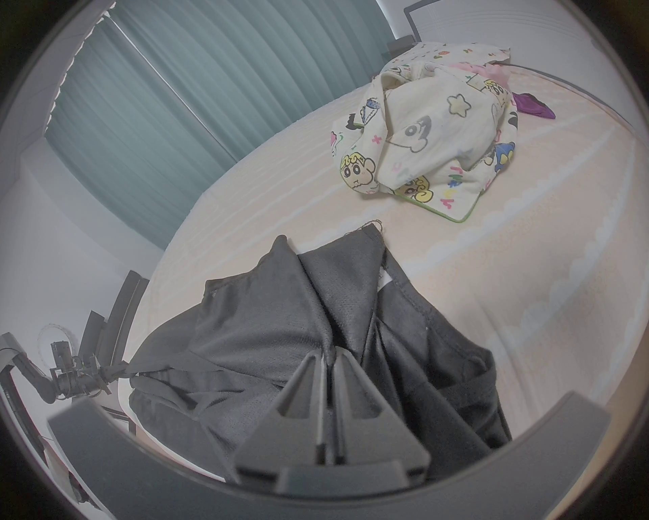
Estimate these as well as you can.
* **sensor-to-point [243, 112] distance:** 1035 mm.
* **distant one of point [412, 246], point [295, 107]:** Point [295, 107].
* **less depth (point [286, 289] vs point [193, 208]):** Point [286, 289].
